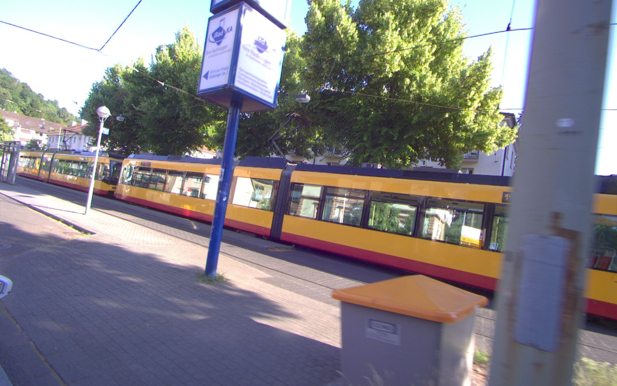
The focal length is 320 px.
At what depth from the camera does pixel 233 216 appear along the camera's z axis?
559 inches

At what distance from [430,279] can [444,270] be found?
1441 mm

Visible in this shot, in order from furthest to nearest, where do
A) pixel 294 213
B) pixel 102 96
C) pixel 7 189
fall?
1. pixel 102 96
2. pixel 7 189
3. pixel 294 213

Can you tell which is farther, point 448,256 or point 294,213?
point 294,213

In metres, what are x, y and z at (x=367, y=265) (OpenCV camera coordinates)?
(2.01, 2.17, 11.16)

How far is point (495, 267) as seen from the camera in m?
8.43

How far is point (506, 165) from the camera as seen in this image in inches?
998

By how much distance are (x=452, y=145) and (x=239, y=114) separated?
12.8 metres

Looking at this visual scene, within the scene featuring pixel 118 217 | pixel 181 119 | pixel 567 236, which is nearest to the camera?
pixel 567 236

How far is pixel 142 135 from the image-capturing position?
28.2 metres

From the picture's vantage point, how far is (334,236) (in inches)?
441

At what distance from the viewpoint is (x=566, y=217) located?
1.41m

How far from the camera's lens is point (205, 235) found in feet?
40.3

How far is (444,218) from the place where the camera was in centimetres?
1133

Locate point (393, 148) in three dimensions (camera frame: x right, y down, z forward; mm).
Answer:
(4437, -2740, 16877)

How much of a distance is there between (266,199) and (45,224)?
9.11 meters

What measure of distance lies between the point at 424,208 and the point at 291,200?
16.8ft

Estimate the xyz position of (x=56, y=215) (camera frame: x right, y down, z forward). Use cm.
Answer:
(-849, 44, 1064)

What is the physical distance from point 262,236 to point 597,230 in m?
12.9

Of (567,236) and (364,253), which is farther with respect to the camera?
(364,253)

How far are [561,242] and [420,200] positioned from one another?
11.0 meters

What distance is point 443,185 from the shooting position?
9429 mm

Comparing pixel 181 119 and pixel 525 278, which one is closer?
pixel 525 278
